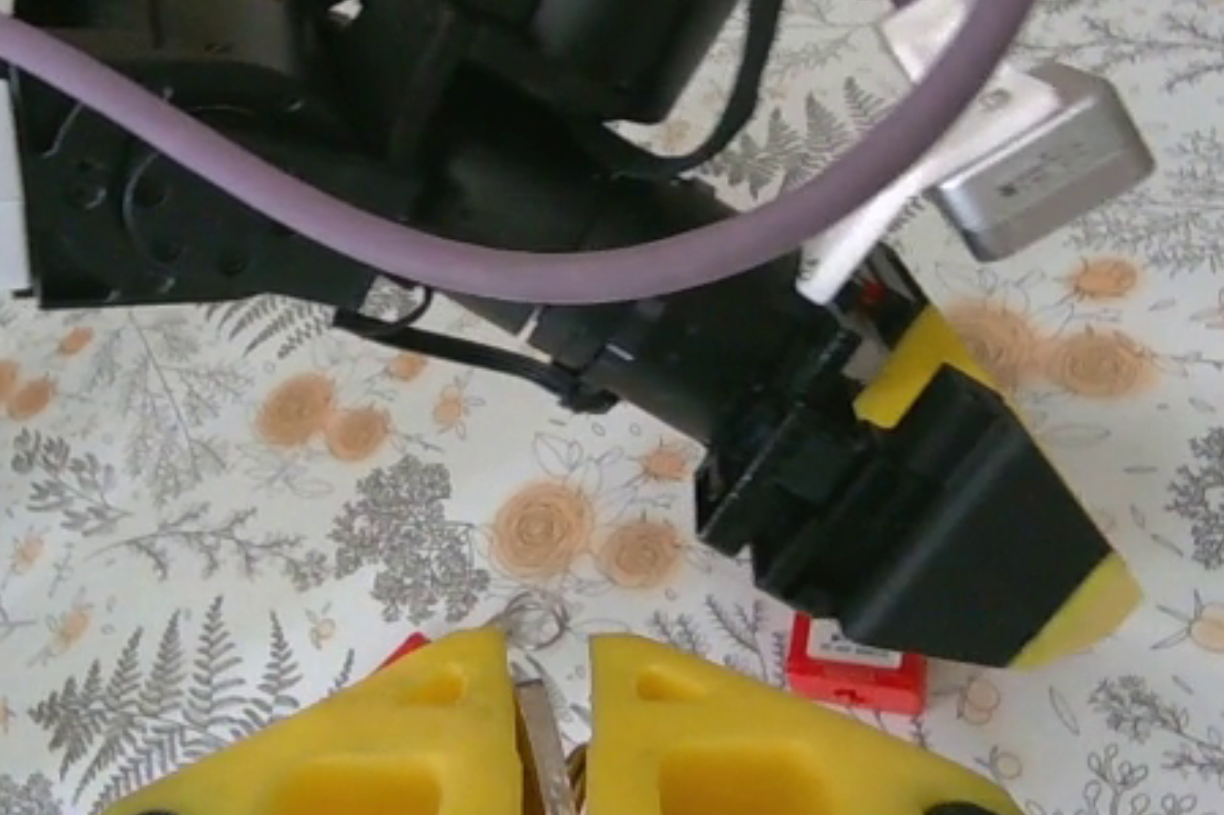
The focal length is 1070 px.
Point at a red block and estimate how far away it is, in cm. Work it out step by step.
Position in the image: (835, 671)
Endpoints: (789, 652), (925, 690)
Apparent size = √((925 - 789)² + (690 - 652)²) = 141 px
Actual size ≈ 4.0 cm
Depth = focal length · actual size / apparent size = 1070 · 4.0 / 141 = 30.4 cm
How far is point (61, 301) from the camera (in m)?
0.212
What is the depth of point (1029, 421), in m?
0.366
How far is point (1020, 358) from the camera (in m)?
0.383
